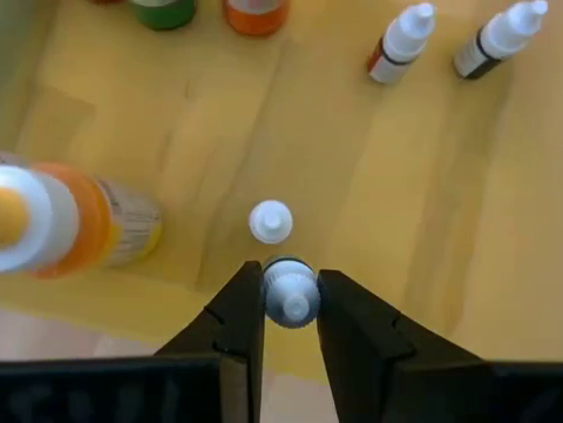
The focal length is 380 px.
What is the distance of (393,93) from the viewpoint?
0.20 m

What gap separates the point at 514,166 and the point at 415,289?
8.0 centimetres

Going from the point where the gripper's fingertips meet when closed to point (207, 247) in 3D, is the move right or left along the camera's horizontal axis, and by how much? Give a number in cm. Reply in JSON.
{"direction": "left", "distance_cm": 4.1}

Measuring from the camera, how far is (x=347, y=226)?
0.19 m

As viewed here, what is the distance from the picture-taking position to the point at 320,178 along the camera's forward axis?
0.19 m

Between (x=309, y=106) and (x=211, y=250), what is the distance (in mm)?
87

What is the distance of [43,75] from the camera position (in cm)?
18.7

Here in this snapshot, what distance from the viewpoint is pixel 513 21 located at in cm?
16.2

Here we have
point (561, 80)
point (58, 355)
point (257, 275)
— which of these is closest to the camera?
point (257, 275)

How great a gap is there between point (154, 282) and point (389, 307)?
0.444ft

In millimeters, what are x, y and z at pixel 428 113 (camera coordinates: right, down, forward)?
(74, -50, 197)

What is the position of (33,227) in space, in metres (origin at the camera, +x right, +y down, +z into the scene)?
(-0.062, 0.004, 0.091)

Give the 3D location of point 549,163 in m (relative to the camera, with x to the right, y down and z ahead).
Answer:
(0.135, -0.024, 0.198)

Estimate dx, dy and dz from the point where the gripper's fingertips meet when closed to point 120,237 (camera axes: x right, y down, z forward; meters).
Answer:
(-0.060, -0.011, 0.019)

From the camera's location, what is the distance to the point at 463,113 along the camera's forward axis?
0.20 meters

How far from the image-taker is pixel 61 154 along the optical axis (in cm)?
18.5

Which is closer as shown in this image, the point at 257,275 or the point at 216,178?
the point at 257,275

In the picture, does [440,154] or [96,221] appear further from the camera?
[440,154]

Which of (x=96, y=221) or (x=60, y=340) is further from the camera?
(x=60, y=340)

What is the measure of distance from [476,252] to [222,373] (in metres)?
0.19

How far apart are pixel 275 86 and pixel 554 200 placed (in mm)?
152

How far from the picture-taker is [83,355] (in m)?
0.18

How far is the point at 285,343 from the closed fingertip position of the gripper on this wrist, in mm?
86

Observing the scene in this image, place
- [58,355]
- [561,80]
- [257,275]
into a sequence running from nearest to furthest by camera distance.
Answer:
[257,275]
[58,355]
[561,80]

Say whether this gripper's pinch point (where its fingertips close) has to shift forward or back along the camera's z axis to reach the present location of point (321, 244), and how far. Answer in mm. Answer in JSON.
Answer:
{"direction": "forward", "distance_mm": 80}

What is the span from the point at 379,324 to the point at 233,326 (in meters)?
0.03

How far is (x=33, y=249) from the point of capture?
92mm
